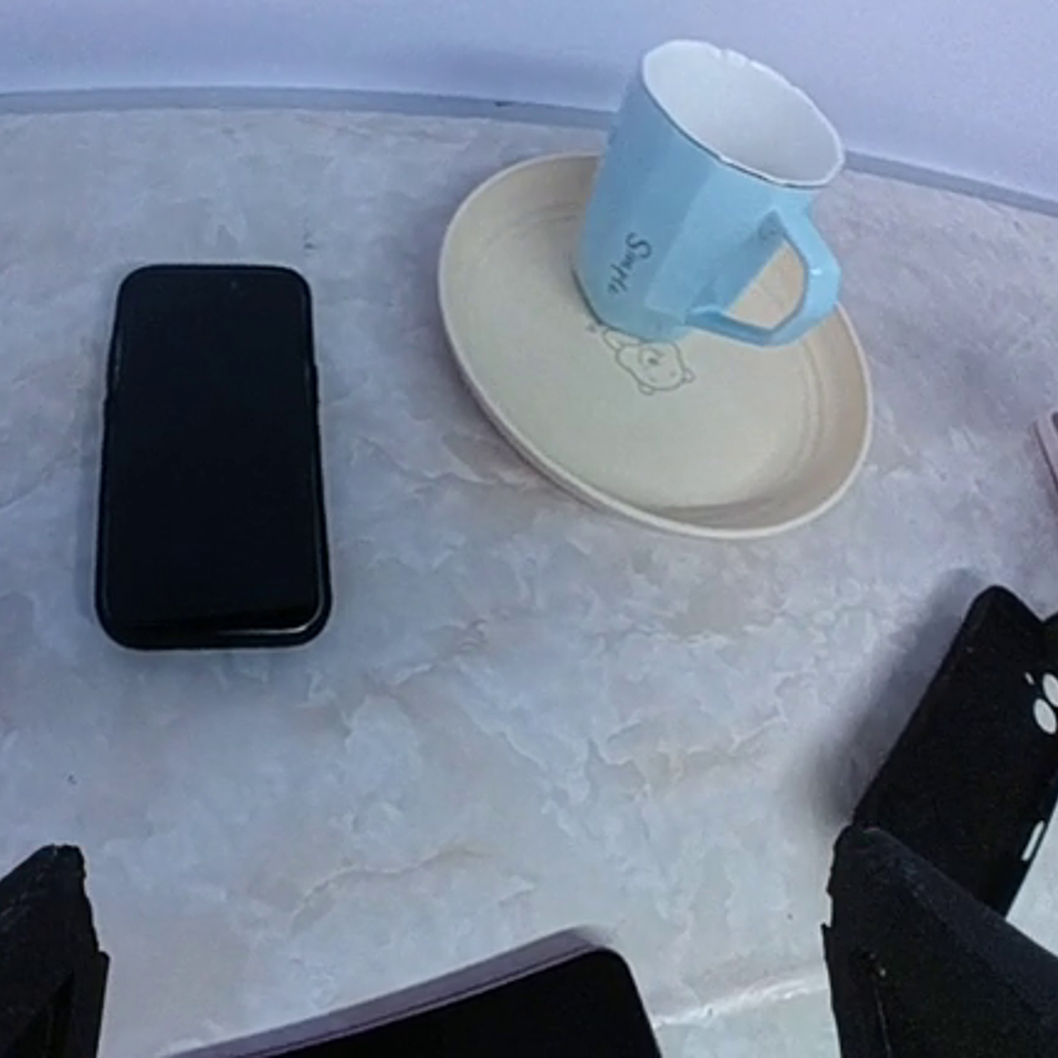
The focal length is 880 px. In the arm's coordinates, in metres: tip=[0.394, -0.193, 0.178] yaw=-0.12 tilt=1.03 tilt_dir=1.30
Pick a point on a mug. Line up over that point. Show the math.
Mug: at (695, 194)
Going straight down, the gripper lands at: (328, 928)
Offset right in the image ≈ 0.102 m
Offset up in the image ≈ 0.221 m
Image right, in the arm's axes = (cos(yaw), sin(yaw)) = (cos(-0.12), sin(-0.12)) = (0.993, -0.120)
Image up, in the arm's axes = (-sin(yaw), cos(yaw)) = (0.120, 0.993)
Move = offset right * image right + offset up * image up = 0.102 * (0.993, -0.120) + 0.221 * (0.120, 0.993) = (0.128, 0.207) m
New position = tip + move = (0.394, -0.193) + (0.128, 0.207) = (0.522, 0.014) m
Distance to move = sqrt(0.128^2 + 0.207^2) = 0.243 m
Lined up before the move (within 0.02 m)? 0.243 >= 0.02, so no
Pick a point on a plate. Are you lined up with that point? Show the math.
Plate: at (745, 490)
Going straight down, the gripper lands at: (328, 928)
Offset right in the image ≈ 0.161 m
Offset up in the image ≈ 0.165 m
Image right, in the arm's axes = (cos(yaw), sin(yaw)) = (cos(-0.12), sin(-0.12)) = (0.993, -0.120)
Image up, in the arm's axes = (-sin(yaw), cos(yaw)) = (0.120, 0.993)
Move = offset right * image right + offset up * image up = 0.161 * (0.993, -0.120) + 0.165 * (0.120, 0.993) = (0.180, 0.145) m
New position = tip + move = (0.394, -0.193) + (0.180, 0.145) = (0.574, -0.048) m
Distance to move = sqrt(0.180^2 + 0.145^2) = 0.231 m
Lined up (within 0.02 m)? 0.231 >= 0.02, so no
